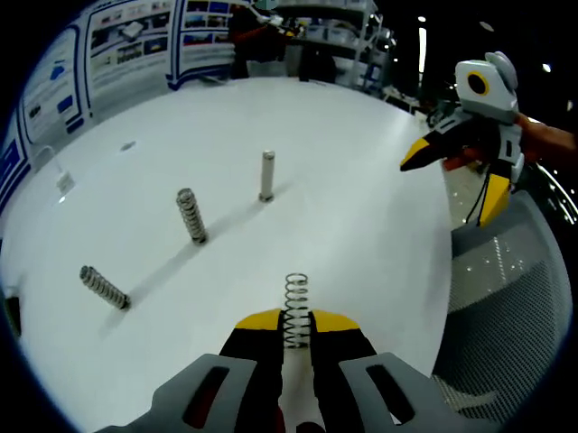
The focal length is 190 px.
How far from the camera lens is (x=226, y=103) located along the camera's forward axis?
1.595ft

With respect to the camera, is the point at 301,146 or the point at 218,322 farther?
the point at 301,146

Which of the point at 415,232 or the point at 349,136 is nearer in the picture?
the point at 415,232

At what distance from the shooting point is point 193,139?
302 millimetres

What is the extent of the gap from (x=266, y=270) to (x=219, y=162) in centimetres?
17.9

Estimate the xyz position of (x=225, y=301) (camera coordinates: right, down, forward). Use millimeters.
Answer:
(-52, 63, 134)

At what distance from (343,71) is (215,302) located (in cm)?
243.4

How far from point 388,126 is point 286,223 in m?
0.615

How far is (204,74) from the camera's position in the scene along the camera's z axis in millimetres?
1582

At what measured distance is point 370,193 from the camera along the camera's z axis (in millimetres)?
256

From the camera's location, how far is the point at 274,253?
0.171m

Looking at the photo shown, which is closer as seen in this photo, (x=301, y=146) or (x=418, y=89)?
(x=301, y=146)

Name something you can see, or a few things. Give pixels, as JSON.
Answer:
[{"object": "small silver coil spring", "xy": [296, 306]}]

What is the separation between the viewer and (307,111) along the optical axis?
0.495m

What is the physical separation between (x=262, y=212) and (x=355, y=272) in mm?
112

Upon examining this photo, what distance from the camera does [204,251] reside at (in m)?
0.160

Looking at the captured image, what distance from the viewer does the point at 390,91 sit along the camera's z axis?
400.4 cm

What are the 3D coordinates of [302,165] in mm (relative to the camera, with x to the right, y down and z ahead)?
(15, -82, 276)
